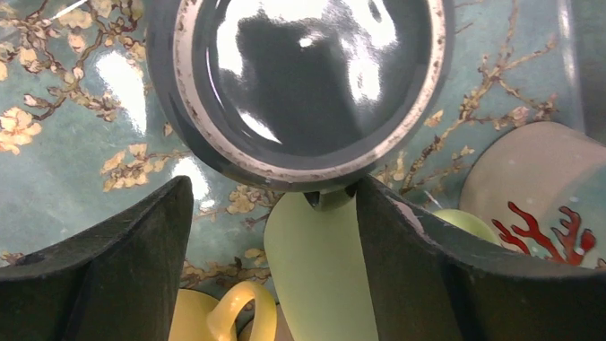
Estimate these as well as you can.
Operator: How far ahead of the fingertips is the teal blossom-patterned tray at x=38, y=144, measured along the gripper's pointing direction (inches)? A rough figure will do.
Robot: about 1 inch
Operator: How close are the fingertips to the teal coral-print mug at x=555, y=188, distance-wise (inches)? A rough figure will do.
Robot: about 6 inches
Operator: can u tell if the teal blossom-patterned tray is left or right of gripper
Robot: left
